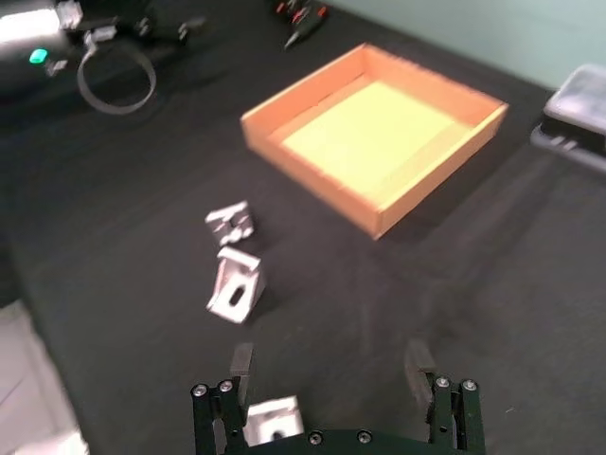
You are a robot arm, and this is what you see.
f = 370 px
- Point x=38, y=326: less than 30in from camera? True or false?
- true
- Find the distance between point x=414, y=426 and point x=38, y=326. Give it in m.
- Straight line: 0.322m.
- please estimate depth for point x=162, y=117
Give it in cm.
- It's 48.8cm away.
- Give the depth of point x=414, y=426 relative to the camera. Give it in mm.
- 257mm or so.
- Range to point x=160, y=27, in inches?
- Point x=160, y=27 sits about 16.8in away.
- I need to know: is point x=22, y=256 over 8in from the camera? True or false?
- true
